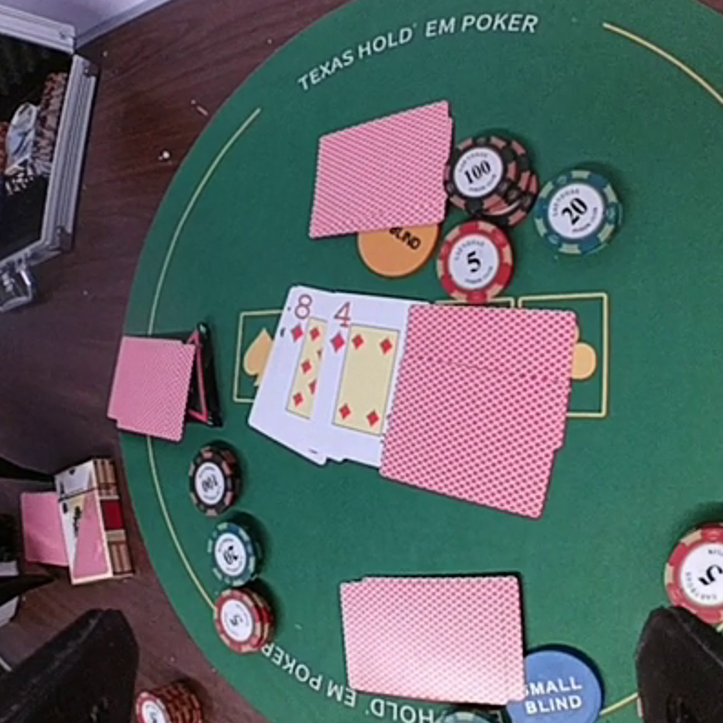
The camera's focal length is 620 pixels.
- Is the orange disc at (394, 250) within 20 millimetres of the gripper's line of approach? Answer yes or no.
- yes
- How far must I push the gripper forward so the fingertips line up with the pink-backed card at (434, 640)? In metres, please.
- Something like 0.133 metres.
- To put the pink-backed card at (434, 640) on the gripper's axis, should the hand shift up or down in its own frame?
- You'd move down.
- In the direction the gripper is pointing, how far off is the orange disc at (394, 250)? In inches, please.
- Estimated 10.0 inches.
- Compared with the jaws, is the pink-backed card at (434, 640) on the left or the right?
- For the pink-backed card at (434, 640), it's right.
